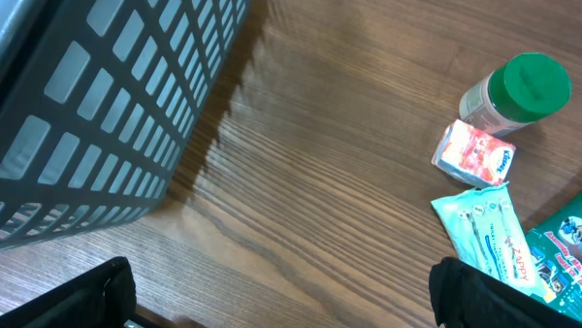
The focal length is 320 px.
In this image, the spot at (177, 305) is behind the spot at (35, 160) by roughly 0.200m.
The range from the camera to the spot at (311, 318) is 0.333m.
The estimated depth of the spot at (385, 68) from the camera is 0.401m.
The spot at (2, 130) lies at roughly 0.112m from the camera.
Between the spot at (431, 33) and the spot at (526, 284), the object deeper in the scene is the spot at (431, 33).
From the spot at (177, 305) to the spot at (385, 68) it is 0.370m.
